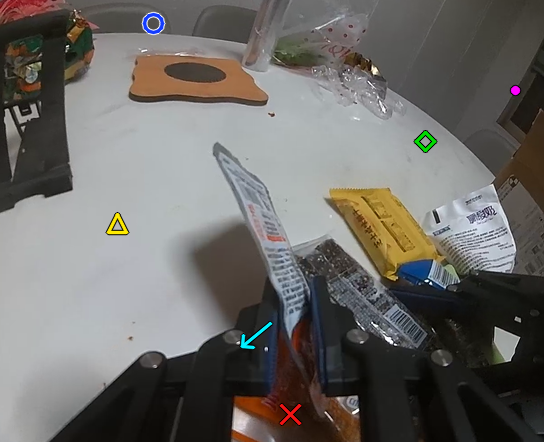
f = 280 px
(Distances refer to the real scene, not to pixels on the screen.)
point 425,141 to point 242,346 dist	556 mm
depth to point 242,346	79 mm
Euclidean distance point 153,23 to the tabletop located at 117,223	796 mm
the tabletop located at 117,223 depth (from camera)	165 mm
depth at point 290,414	111 mm
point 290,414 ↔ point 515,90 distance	2269 mm
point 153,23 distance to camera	620 mm
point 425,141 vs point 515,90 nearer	point 425,141
